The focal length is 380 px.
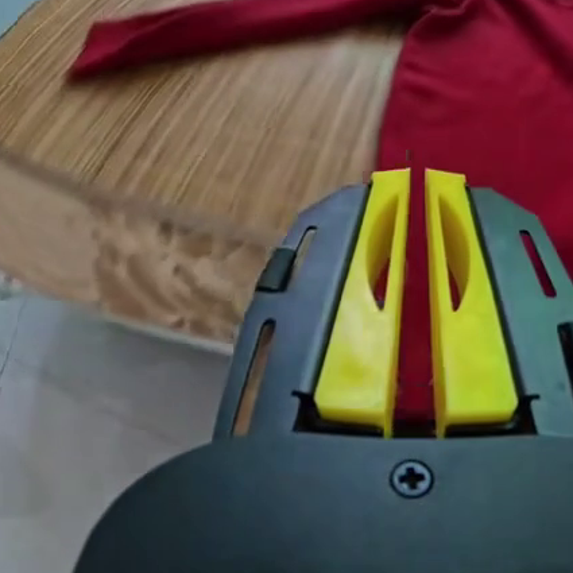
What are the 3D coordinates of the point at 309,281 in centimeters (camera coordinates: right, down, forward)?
(0.5, -0.1, 8.8)

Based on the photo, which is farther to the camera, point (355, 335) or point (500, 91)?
point (500, 91)

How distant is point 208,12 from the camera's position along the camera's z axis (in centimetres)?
38.5

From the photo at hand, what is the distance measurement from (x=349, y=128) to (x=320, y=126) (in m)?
0.031

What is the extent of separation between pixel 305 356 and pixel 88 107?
0.454m

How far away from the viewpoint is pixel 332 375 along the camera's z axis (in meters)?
0.074

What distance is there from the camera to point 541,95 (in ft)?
1.116

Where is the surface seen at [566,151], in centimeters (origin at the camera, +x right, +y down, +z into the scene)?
(29.7, -13.5, 31.2)

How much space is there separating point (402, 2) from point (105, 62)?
39.7cm

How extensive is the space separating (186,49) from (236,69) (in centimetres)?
7.5

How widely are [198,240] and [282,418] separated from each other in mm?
280

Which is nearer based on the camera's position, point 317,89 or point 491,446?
point 491,446

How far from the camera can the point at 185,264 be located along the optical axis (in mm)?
331

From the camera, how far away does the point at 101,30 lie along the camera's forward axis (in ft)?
1.375

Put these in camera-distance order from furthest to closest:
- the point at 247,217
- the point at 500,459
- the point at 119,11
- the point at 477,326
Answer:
the point at 119,11, the point at 247,217, the point at 477,326, the point at 500,459

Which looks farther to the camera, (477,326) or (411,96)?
(411,96)

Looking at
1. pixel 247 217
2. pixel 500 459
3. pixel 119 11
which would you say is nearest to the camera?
pixel 500 459

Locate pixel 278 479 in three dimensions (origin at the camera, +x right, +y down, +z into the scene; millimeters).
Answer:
(-3, 30, 58)

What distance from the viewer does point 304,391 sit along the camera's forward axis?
0.073m

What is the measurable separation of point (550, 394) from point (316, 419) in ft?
0.145

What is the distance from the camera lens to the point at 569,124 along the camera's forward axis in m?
0.323

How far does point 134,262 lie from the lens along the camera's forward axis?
1.112ft

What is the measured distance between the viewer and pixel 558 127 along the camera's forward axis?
0.323 m
